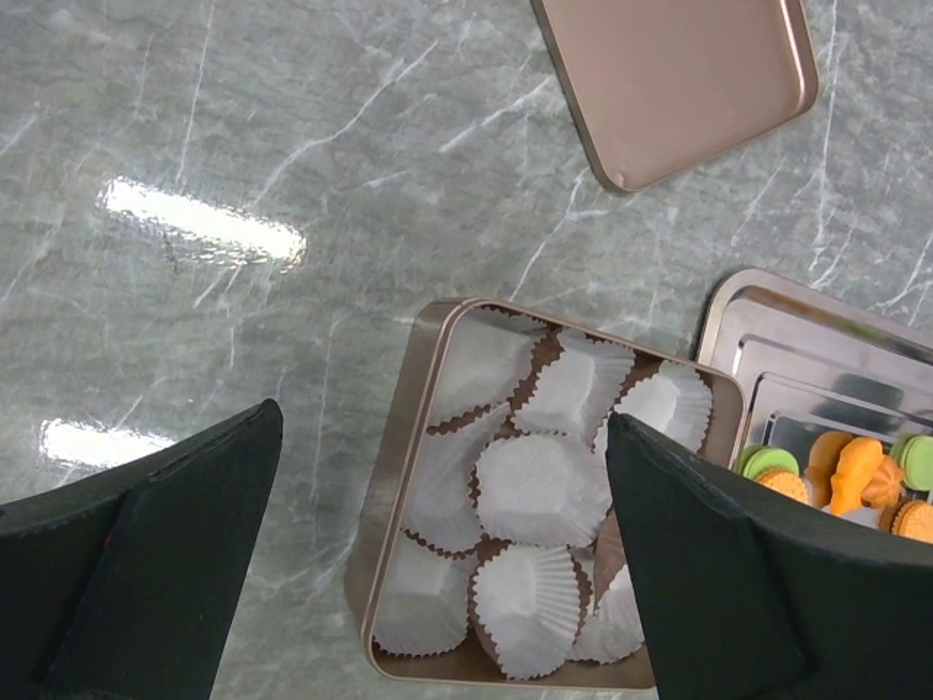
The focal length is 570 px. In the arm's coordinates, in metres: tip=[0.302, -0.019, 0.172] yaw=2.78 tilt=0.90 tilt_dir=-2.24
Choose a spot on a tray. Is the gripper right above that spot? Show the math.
Tray: at (821, 365)
Where the gripper would land: (344, 375)
Gap right in the image ≈ 0.347 m
Gap up in the image ≈ 0.004 m
Image right, in the arm's axes = (cos(yaw), sin(yaw)) = (cos(2.78), sin(2.78)) = (-0.935, 0.354)
Image up, in the arm's axes = (-sin(yaw), cos(yaw)) = (-0.354, -0.935)
Move = gap right · image right + gap up · image up = 0.347 · (-0.935, 0.354) + 0.004 · (-0.354, -0.935) = (-0.326, 0.119) m
Target = tip + move = (0.302, -0.019) + (-0.326, 0.119) = (-0.024, 0.100) m
Length of the move = √((-0.326)² + 0.119²) = 0.347 m
Lined up (within 0.02 m)? 0.347 ≥ 0.02, so no
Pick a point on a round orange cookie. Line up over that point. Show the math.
Round orange cookie: at (779, 477)
Where the gripper would land: (344, 375)
Gap right in the image ≈ 0.291 m
Gap up in the image ≈ -0.072 m
Image right, in the arm's axes = (cos(yaw), sin(yaw)) = (cos(2.78), sin(2.78)) = (-0.935, 0.354)
Image up, in the arm's axes = (-sin(yaw), cos(yaw)) = (-0.354, -0.935)
Move = gap right · image right + gap up · image up = 0.291 · (-0.935, 0.354) + (-0.072) · (-0.354, -0.935) = (-0.247, 0.170) m
Target = tip + move = (0.302, -0.019) + (-0.247, 0.170) = (0.055, 0.151) m
Length of the move = √((-0.247)² + 0.170²) = 0.300 m
Lined up before the move (within 0.02 m)? 0.300 ≥ 0.02, so no
